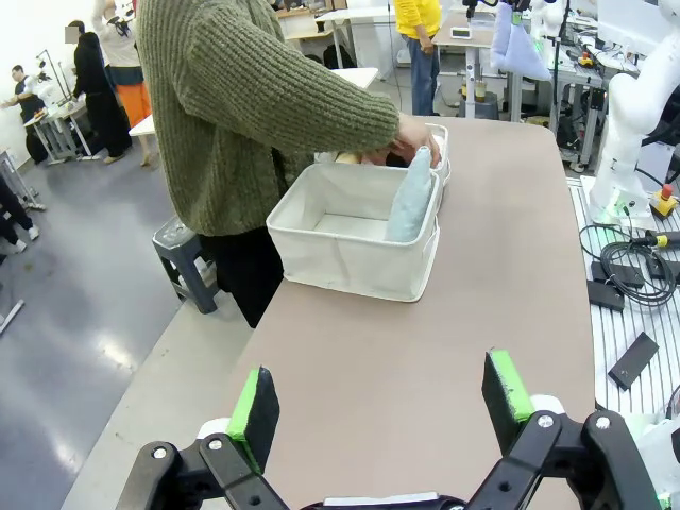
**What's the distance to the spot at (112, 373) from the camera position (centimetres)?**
~171.8 centimetres

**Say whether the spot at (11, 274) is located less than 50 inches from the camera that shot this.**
no

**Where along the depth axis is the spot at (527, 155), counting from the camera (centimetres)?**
~95.5 centimetres

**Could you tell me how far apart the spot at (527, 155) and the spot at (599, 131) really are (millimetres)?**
~2043 millimetres

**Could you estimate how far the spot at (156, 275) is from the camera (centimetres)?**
~221.3 centimetres

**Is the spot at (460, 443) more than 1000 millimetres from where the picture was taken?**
no

